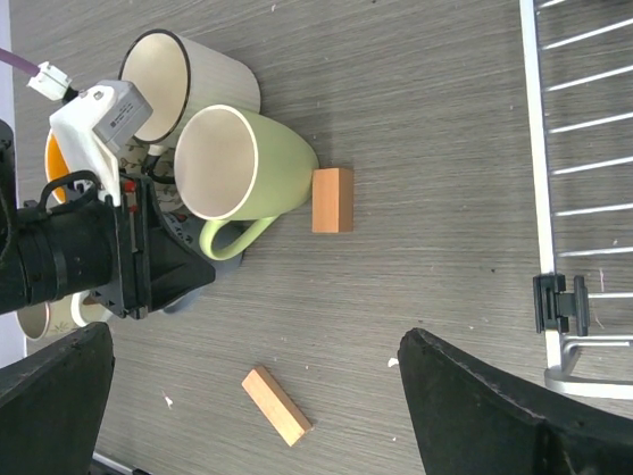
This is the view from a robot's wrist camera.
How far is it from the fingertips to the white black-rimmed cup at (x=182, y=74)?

Approximately 30 cm.

